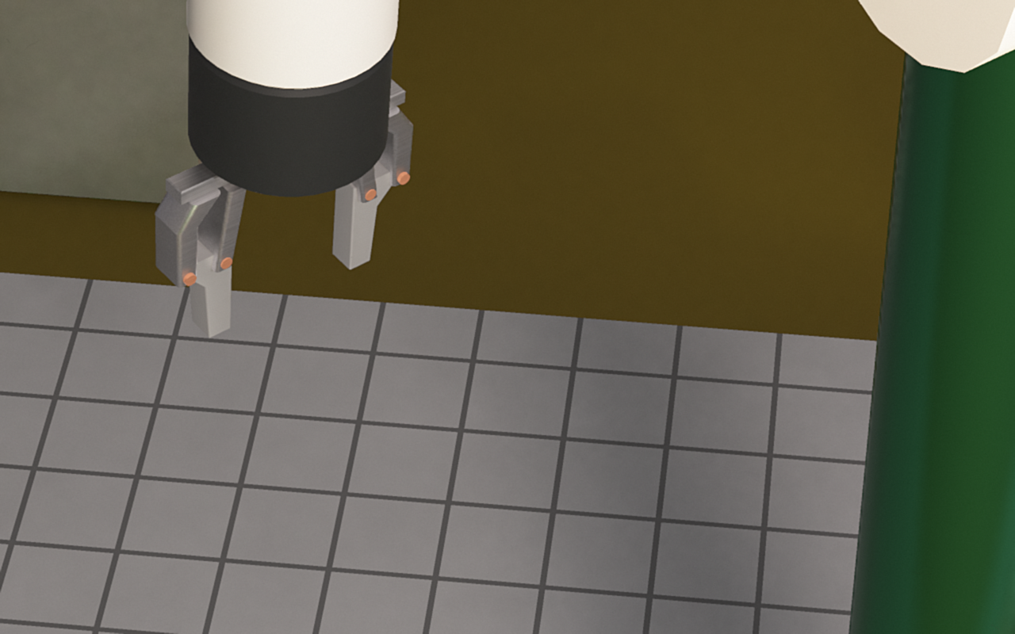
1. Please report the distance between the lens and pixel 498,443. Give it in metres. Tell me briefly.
Close to 1.48 m.
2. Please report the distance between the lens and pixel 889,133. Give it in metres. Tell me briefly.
Close to 2.66 m.
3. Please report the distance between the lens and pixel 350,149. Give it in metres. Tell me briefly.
Close to 1.20 m.
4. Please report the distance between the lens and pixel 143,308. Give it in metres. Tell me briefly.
Close to 1.54 m.
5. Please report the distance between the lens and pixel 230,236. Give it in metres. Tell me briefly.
Close to 1.23 m.
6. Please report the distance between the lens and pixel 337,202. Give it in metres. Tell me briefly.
Close to 1.28 m.
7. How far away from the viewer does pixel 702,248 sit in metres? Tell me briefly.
2.56 m, roughly.
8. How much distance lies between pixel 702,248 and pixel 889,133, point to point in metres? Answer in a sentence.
I'd say 0.19 m.
